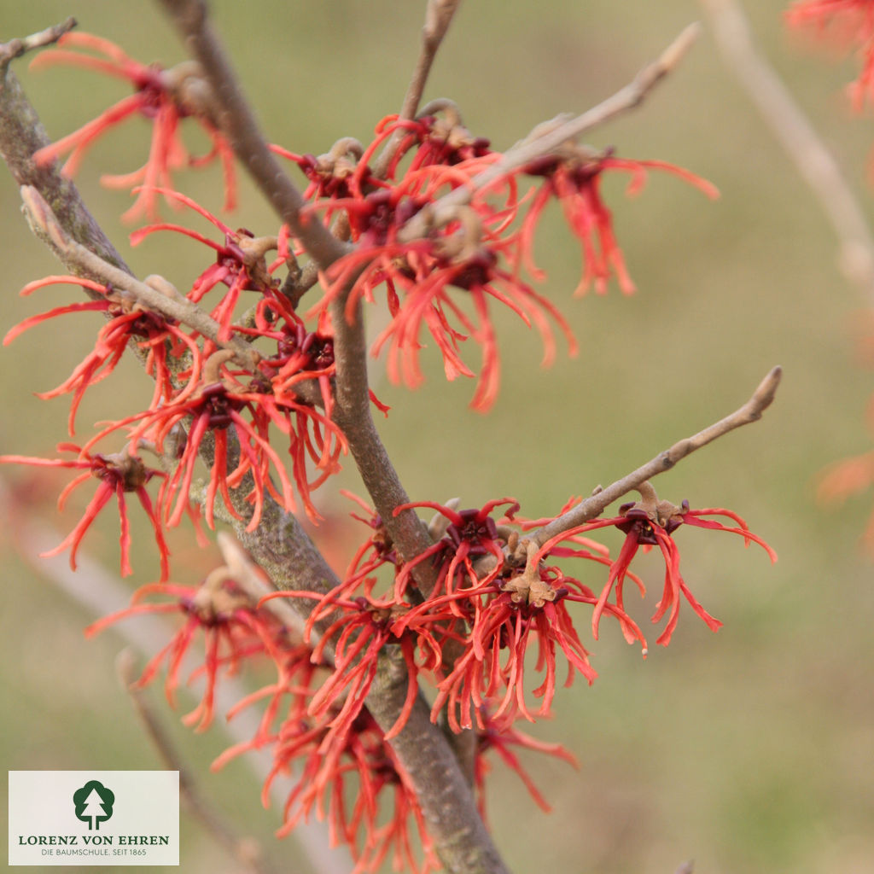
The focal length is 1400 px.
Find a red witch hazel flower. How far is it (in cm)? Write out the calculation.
Position in the image: (250, 435)
Endpoints: (110, 423), (337, 457)
Apparent size = √((337 - 110)² + (457 - 423)²) = 230 px
Real size ≈ 5.2 cm
Distance = focal length · real size / apparent size = 1400 · 5.2 / 230 = 31.7 cm
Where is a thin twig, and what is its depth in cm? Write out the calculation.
Position in the image: (553, 136)
Endpoints: (399, 235), (697, 34)
Apparent size = √((697 - 399)² + (235 - 34)²) = 359 px
Real size ≈ 6.9 cm
Distance = focal length · real size / apparent size = 1400 · 6.9 / 359 = 26.9 cm
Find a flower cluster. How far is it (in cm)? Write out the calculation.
Position in the image: (149, 106)
Endpoints: (57, 48), (235, 198)
Apparent size = √((235 - 57)² + (198 - 48)²) = 233 px
Real size ≈ 4.6 cm
Distance = focal length · real size / apparent size = 1400 · 4.6 / 233 = 27.6 cm
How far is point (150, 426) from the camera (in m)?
0.314
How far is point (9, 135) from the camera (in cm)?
32.5
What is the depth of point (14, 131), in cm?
32.5
